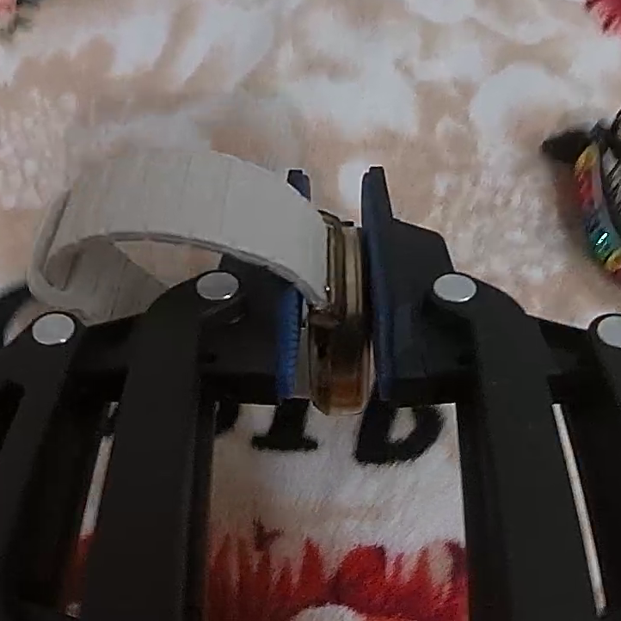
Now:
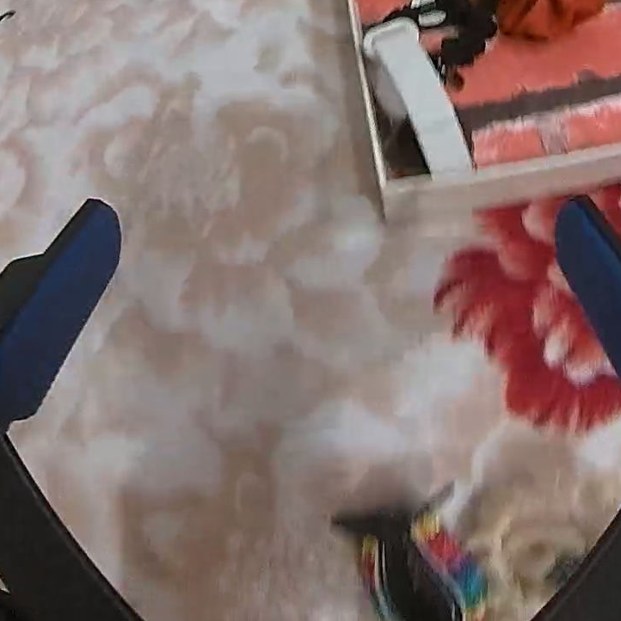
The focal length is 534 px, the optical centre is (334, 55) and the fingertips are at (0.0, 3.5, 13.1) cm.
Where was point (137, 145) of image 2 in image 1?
out of view
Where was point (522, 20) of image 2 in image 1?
out of view
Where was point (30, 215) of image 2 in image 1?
out of view
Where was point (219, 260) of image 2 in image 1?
out of view
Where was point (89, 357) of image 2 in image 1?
[280, 20]
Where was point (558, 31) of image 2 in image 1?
out of view
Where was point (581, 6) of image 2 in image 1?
out of view
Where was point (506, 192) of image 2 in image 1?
out of view
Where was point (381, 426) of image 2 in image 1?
[561, 82]
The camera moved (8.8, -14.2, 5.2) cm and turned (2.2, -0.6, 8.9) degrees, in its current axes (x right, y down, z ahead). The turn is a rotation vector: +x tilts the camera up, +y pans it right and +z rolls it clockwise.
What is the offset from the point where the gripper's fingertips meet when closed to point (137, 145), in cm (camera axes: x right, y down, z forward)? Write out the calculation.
In image 1: out of view, so can't triangulate
Depth by eye: about 29.0 cm
Right of the camera: about -11.4 cm
Down from the camera: about 5.2 cm
From the fingertips = (right, down, depth) - fingertips = (-11.4, 5.2, 29.0) - (0.0, 3.5, 13.1) = (-11.4, 1.7, 15.9) cm
Would closing now pinch that exact spot? no
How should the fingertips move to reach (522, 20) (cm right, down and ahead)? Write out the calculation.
In image 1: out of view, so can't triangulate
Depth by eye: about 30.2 cm
Right of the camera: about 11.2 cm
Down from the camera: about -2.1 cm
From the fingertips = (right, down, depth) - fingertips = (11.2, -2.1, 30.2) - (0.0, 3.5, 13.1) = (11.2, -5.6, 17.1) cm
Would closing now pinch that exact spot? no
